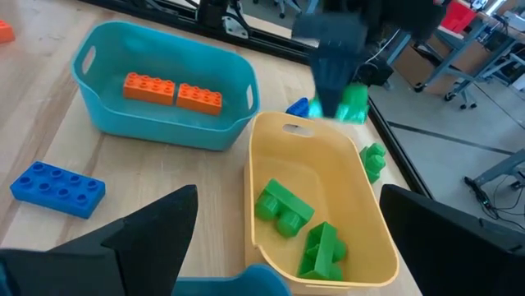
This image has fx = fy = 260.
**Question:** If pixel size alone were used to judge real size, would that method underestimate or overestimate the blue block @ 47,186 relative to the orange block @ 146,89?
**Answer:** overestimate

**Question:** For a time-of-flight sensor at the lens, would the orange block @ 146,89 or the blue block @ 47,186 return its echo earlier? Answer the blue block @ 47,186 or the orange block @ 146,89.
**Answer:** the blue block

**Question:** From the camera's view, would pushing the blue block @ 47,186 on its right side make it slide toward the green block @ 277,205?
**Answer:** no

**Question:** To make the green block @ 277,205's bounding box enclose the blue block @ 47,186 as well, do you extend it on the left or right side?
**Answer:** left

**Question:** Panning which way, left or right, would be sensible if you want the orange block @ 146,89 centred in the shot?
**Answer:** left

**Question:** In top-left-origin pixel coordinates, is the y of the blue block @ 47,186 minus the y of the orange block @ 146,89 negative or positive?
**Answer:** positive

